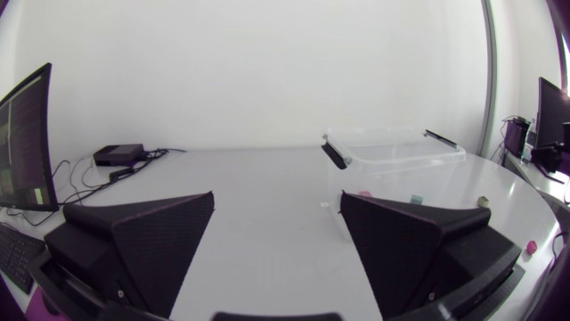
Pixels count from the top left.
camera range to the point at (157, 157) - 71.3 centimeters.
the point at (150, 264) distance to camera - 5.4 centimeters.
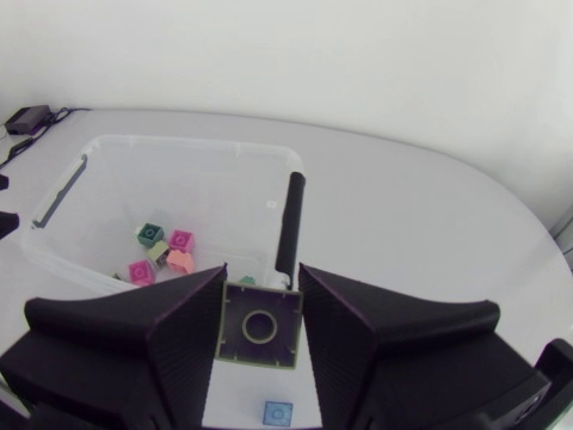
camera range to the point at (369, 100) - 56.2 centimeters.
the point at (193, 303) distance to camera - 6.8 centimeters.
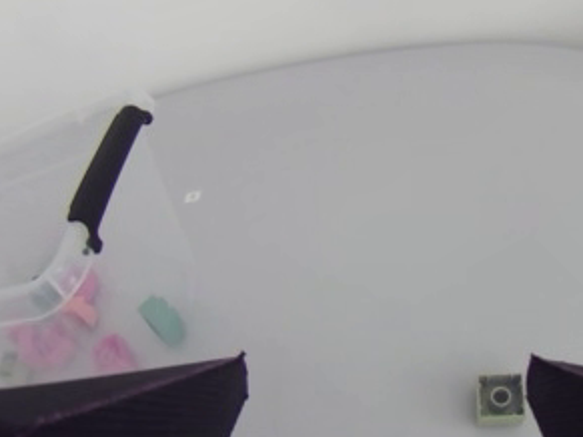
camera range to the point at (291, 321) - 35.9 centimeters.
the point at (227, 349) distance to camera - 35.8 centimeters.
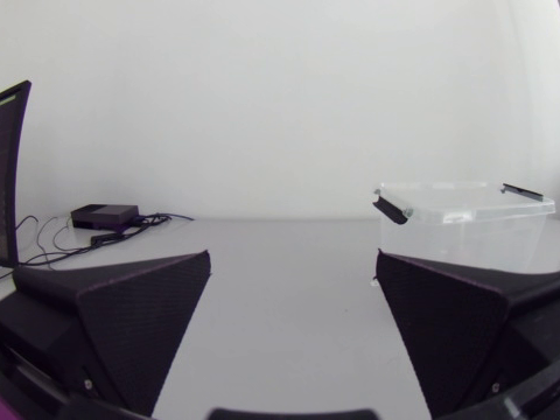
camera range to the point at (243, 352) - 29.6 centimeters.
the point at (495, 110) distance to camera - 66.9 centimeters.
